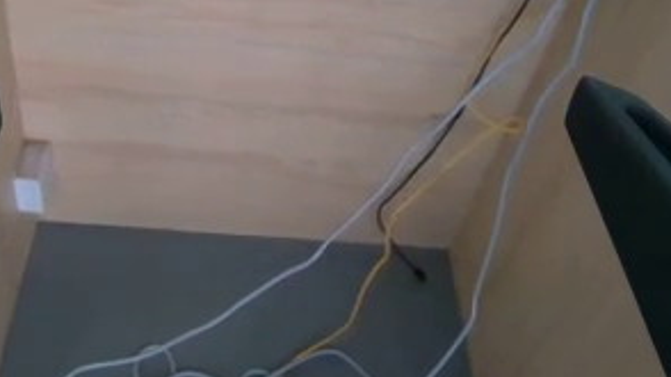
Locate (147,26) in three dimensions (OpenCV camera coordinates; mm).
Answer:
(-248, -213, 982)

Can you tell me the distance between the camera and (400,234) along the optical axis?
1366mm

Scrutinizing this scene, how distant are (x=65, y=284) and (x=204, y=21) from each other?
0.520m

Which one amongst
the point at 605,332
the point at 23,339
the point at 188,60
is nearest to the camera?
the point at 605,332

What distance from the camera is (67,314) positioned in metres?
1.193

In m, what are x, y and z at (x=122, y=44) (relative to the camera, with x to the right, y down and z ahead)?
(-0.287, -0.193, 0.999)

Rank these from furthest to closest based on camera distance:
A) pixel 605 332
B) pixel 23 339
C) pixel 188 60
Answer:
pixel 23 339 → pixel 188 60 → pixel 605 332

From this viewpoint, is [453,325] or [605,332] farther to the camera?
[453,325]

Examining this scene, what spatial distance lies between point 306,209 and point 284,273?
4.48 inches

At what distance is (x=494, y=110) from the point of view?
1154 millimetres

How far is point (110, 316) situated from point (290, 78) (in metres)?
0.483

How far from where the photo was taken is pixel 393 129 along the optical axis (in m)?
1.170

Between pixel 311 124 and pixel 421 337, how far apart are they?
40.1 cm

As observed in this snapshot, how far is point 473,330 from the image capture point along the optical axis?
127.1 cm

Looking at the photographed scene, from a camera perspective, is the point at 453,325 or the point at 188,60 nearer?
the point at 188,60

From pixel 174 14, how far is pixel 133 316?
1.663 feet

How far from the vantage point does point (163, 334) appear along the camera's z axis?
1206mm

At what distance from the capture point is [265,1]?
96.8 cm

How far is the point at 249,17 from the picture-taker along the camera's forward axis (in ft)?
3.232

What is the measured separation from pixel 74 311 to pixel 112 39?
1.515 ft

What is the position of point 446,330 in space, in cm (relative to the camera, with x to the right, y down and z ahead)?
(17.7, 23.0, 130.8)

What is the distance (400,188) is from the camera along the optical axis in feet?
4.163
